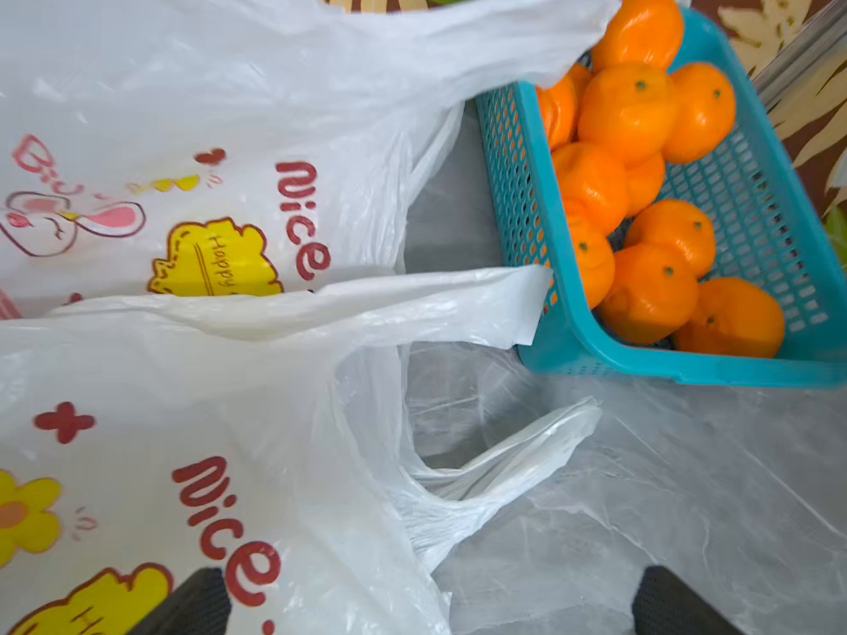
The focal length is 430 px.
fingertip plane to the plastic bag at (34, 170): 15cm
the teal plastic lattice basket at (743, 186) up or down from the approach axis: up
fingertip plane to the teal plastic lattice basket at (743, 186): 34cm
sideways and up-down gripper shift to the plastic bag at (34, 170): left 18cm and up 7cm
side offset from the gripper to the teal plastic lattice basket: right 28cm
